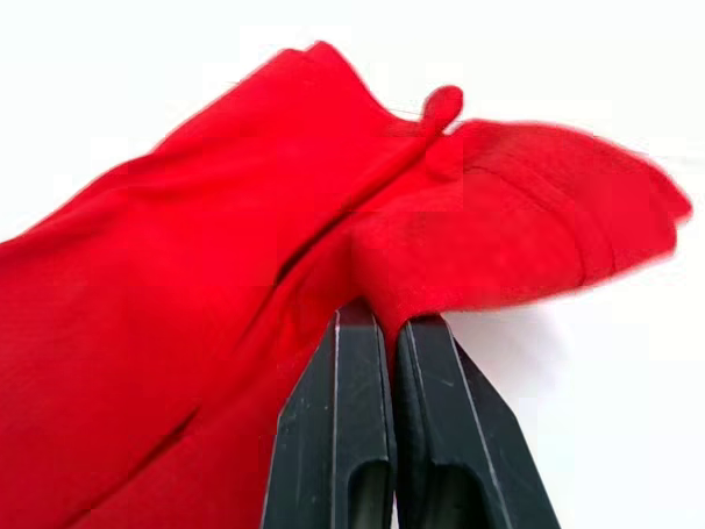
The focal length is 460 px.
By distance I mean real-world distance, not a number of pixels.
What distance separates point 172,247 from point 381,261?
0.078 meters

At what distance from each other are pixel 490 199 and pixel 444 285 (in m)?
0.034

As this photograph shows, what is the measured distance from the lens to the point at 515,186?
4.54 inches

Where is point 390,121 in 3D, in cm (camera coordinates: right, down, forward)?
(1.3, -5.0, 15.9)

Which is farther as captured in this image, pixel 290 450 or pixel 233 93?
pixel 233 93

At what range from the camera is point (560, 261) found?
0.106 metres

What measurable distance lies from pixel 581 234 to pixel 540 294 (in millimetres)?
19

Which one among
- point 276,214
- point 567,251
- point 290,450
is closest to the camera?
point 290,450

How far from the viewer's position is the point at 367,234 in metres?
0.104

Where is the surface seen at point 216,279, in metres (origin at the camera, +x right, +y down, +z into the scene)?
(-0.039, 0.004, 0.133)

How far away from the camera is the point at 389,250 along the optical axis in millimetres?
95

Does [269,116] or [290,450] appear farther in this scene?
[269,116]

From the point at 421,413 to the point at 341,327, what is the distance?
0.020 m

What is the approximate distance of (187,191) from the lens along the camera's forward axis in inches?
5.89

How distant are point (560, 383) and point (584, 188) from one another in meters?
0.048

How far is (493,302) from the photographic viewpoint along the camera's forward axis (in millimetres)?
99

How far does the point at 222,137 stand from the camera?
0.156 meters

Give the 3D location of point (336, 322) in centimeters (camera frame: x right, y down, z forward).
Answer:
(-0.3, 1.0, 7.5)

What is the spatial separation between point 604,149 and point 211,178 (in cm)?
11.8

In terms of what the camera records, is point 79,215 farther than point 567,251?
Yes

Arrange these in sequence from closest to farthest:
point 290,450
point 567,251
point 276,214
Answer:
point 290,450 → point 567,251 → point 276,214

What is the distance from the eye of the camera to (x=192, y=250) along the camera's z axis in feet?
0.456

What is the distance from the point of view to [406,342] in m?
0.071
